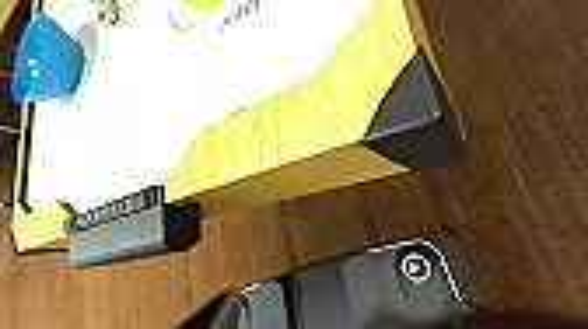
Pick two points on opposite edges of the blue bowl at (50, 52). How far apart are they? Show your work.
Actual size ≈ 11.9 cm
Edges: (44, 96), (55, 24)
Apparent size = √((55 - 44)² + (96 - 24)²) = 73 px
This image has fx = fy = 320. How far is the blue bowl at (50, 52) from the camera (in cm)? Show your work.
Distance = focal length × actual size / apparent size = 320 × 11.9 / 73 = 52.2 cm
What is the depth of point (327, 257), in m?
1.054
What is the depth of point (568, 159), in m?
0.738
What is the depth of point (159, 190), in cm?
35.1
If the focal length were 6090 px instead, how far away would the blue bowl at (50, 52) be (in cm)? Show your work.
Distance = focal length × actual size / apparent size = 6090 × 11.9 / 73 = 992.8 cm
